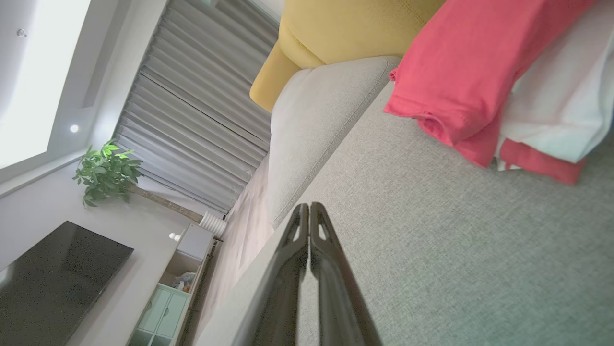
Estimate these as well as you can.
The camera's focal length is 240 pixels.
### Let me know the depth of the potted plant at (108, 170). In metres, please. Answer in JSON.
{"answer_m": 2.79}

### Is the grey curtain at (192, 120) less than 1.5 meters away from where the picture was taken? Answer in JSON.
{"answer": false}

### Between the potted plant at (108, 170) and the dark screen at (53, 278), how far is it, in metres? Answer in JSON.
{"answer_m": 1.36}

